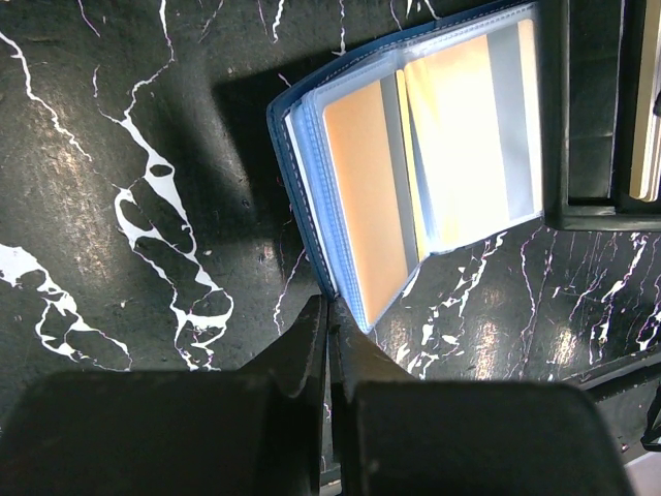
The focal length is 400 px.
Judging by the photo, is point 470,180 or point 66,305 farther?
point 470,180

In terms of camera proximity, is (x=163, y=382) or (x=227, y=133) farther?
(x=227, y=133)

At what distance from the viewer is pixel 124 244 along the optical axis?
152mm

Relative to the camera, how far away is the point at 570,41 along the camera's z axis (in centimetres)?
15.4

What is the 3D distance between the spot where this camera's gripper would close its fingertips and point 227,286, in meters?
0.051

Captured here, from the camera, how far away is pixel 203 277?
170 millimetres

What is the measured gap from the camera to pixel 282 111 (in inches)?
4.31

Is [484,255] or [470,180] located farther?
[484,255]

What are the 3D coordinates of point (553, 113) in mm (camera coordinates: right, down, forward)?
(94, -59, 170)

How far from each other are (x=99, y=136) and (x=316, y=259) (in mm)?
85

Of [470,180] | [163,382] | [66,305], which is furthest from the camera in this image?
[470,180]

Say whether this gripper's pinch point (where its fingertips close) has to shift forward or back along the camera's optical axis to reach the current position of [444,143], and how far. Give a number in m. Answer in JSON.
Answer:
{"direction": "forward", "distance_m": 0.022}

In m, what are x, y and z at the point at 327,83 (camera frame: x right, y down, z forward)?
(-0.001, -0.049, 0.117)

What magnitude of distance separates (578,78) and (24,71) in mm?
197

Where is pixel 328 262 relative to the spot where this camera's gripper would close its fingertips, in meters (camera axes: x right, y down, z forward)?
(0.001, -0.016, -0.016)

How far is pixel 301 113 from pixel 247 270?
8.6 cm

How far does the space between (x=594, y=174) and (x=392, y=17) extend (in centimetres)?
11.1

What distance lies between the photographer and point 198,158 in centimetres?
15.0

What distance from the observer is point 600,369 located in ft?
1.073

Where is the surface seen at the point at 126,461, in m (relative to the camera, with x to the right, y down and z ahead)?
(-0.015, 0.016, 0.029)

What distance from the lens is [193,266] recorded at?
166 mm

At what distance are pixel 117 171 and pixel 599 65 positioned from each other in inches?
7.36

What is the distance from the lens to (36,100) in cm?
12.5

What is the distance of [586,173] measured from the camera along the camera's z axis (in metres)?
0.177

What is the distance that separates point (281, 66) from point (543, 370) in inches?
10.94

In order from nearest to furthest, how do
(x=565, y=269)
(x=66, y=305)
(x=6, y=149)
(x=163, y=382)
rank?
(x=163, y=382) < (x=6, y=149) < (x=66, y=305) < (x=565, y=269)

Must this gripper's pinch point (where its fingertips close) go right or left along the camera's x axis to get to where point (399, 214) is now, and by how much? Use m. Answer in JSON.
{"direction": "right", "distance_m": 0.029}
